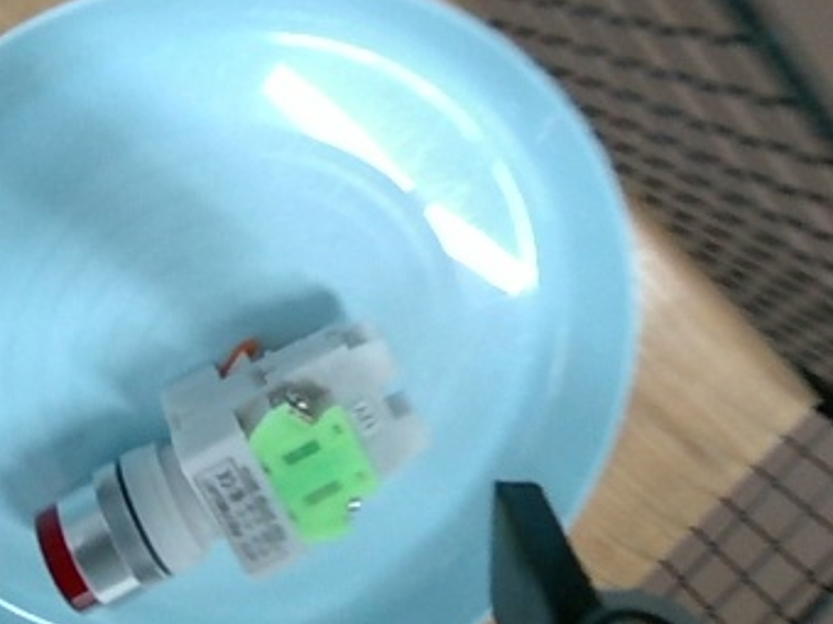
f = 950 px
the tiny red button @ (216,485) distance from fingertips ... 32 mm
